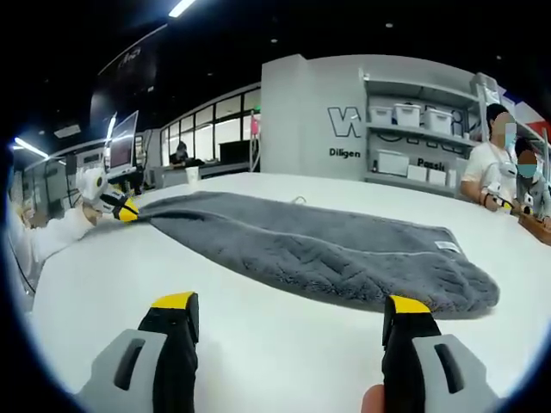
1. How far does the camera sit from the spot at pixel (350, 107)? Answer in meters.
2.163 meters
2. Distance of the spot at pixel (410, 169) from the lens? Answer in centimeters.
166.8 centimeters
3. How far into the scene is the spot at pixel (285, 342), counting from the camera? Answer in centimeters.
11.4 centimeters
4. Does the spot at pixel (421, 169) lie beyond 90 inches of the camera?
no
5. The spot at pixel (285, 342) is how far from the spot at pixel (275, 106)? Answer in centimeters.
305.1 centimeters
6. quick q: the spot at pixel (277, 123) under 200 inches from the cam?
yes
